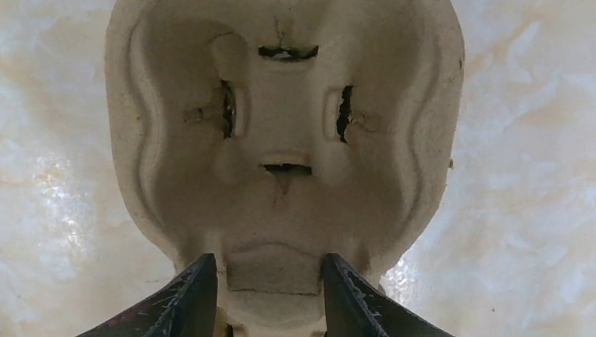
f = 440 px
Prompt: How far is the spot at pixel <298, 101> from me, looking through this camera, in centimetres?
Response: 17.1 centimetres

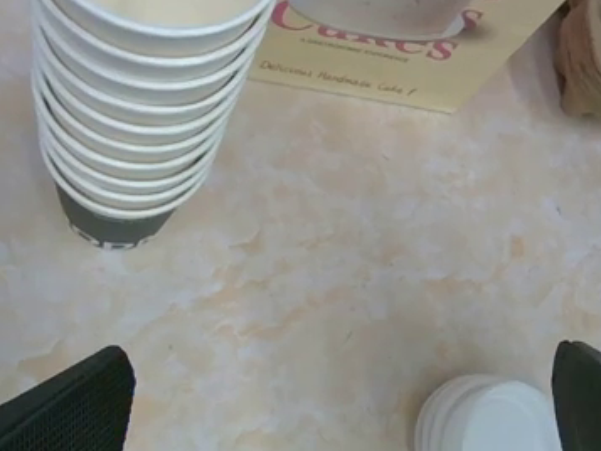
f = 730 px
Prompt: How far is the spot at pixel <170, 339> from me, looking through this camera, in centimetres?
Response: 46.6 centimetres

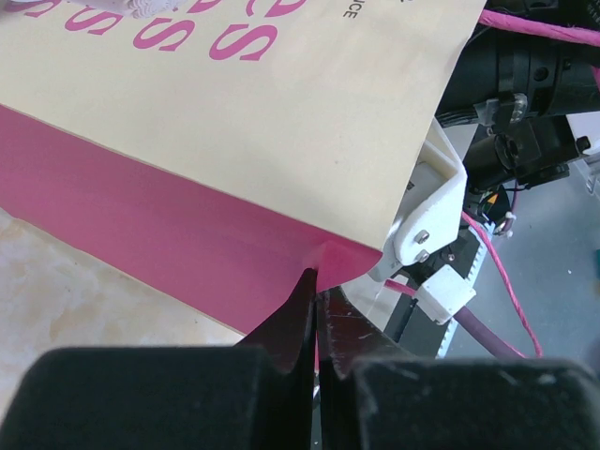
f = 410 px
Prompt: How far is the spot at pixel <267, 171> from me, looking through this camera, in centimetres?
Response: 10.6 centimetres

